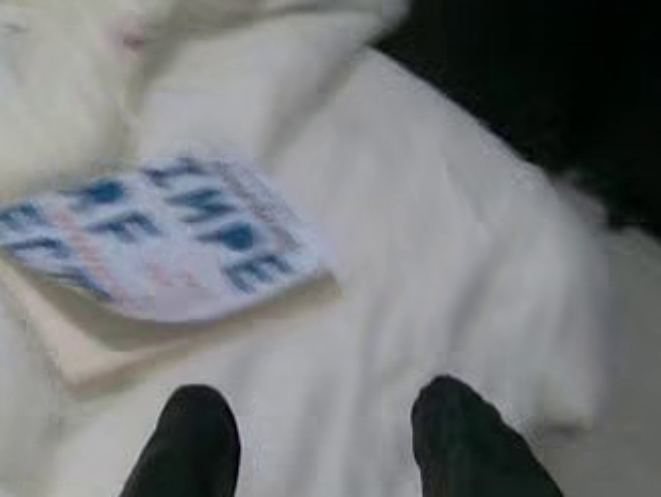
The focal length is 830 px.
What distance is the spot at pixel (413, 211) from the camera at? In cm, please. 61.9
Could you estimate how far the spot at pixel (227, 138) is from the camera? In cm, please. 61.2
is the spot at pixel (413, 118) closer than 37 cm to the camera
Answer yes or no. no
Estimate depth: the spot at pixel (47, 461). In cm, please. 41.3
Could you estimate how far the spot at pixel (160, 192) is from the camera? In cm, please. 55.7
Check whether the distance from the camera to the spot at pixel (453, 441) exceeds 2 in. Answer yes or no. yes
